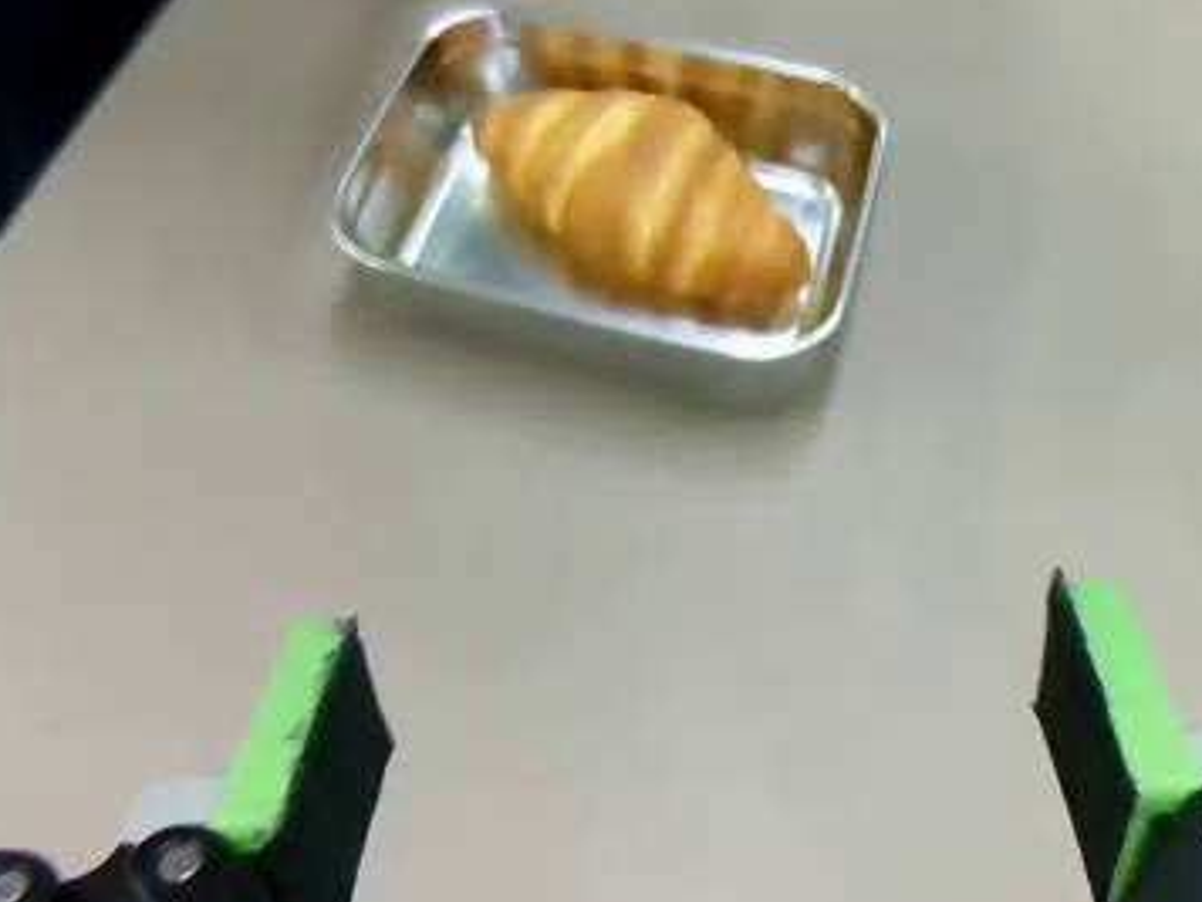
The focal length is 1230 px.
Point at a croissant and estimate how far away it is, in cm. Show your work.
Position in the image: (619, 177)
Edge pixels: (534, 92), (768, 326)
Span in pixels = √((768 − 534)² + (326 − 92)²) = 331 px
True span ≈ 12.8 cm
Depth = focal length × true span / span in pixels = 1230 × 12.8 / 331 = 47.6 cm
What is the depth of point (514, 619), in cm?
39.5
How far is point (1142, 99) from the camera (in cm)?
52.9
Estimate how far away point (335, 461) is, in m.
0.426
